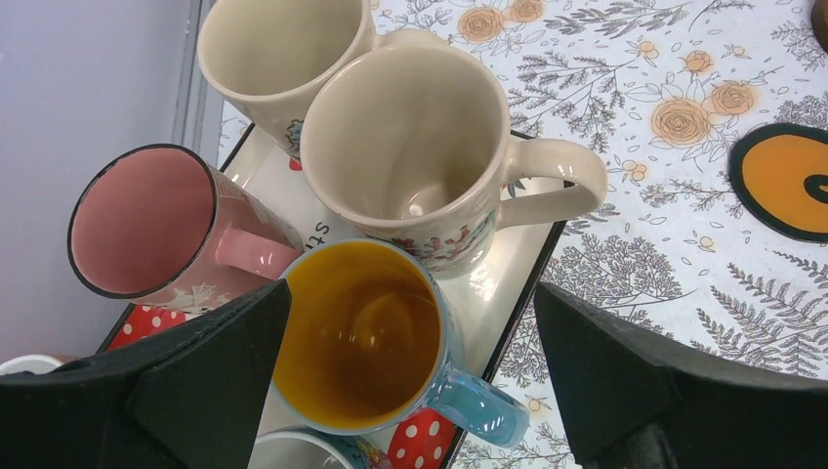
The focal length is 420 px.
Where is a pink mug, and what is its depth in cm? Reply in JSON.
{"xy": [180, 243], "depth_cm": 26.3}
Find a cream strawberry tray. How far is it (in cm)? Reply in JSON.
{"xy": [492, 292], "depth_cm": 28.7}
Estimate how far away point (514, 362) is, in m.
0.275
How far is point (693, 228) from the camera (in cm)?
28.1
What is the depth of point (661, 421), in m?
0.073
